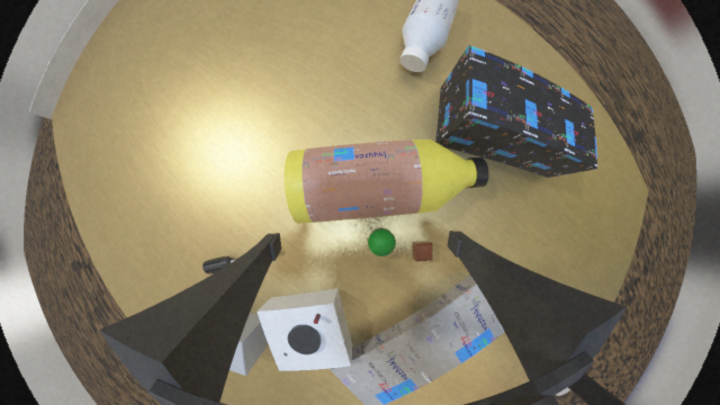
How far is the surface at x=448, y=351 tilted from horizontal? 0°
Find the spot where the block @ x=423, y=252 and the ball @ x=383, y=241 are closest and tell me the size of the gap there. 0.8 inches
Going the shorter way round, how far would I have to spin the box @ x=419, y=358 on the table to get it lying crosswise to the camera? 33°
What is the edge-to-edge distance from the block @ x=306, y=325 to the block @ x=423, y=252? 3.4 inches
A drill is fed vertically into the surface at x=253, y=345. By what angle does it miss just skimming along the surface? 0°
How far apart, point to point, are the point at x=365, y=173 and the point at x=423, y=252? 4.2 inches
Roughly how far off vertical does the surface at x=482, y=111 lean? 90°
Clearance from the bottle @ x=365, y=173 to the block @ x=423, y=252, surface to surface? 1.3 inches
